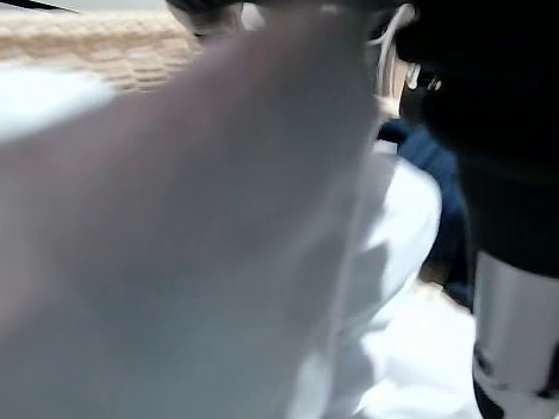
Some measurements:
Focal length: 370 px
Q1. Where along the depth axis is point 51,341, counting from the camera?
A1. 12.4 centimeters

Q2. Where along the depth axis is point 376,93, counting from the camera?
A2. 10.9 centimeters

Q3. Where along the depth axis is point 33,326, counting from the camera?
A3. 12.6 centimeters

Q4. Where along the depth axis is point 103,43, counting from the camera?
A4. 23.3 centimeters

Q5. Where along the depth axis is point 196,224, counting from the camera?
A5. 11.9 centimeters

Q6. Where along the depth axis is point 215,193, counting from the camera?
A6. 11.7 centimeters

